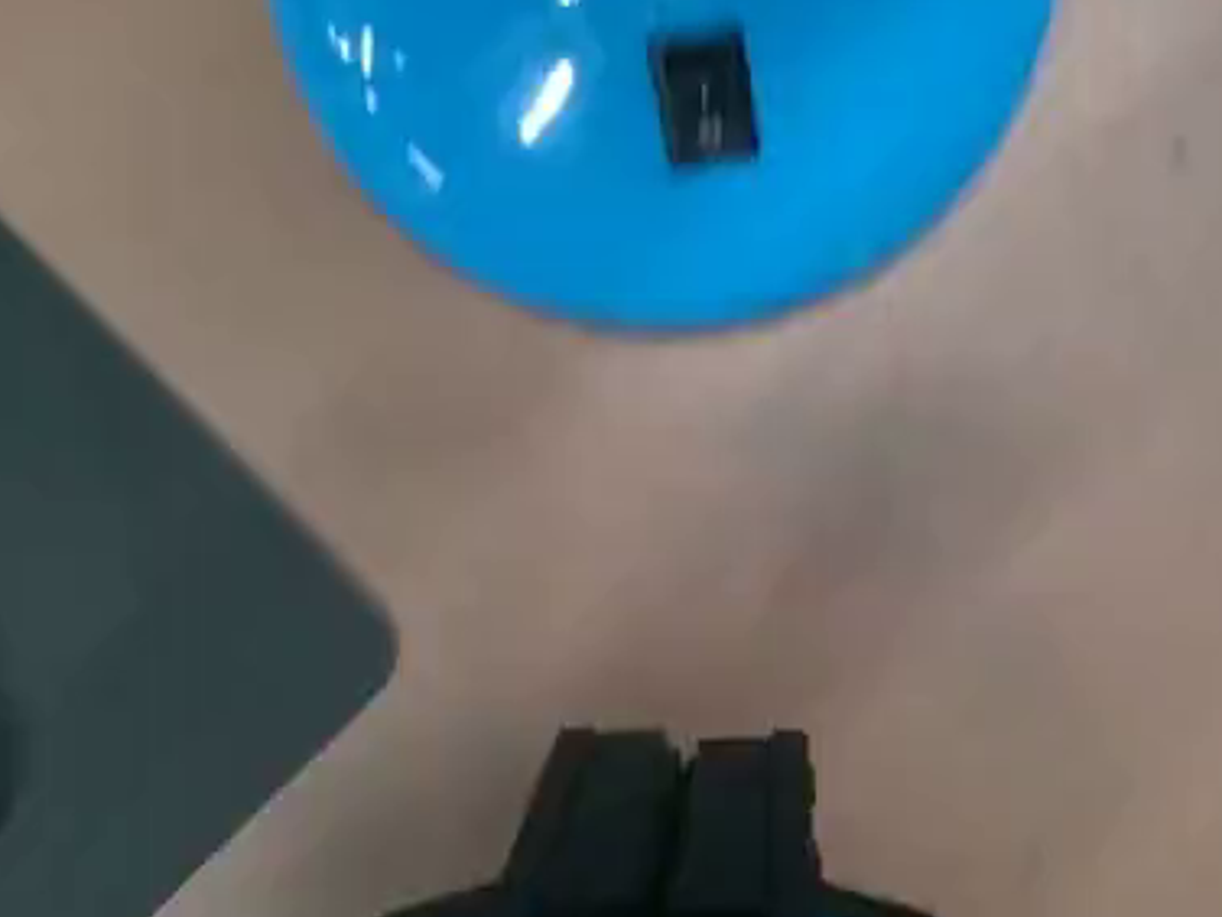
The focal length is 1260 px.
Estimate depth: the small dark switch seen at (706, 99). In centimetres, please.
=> 21.3
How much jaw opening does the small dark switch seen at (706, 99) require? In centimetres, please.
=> 1.5
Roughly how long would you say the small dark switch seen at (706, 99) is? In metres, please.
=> 0.022
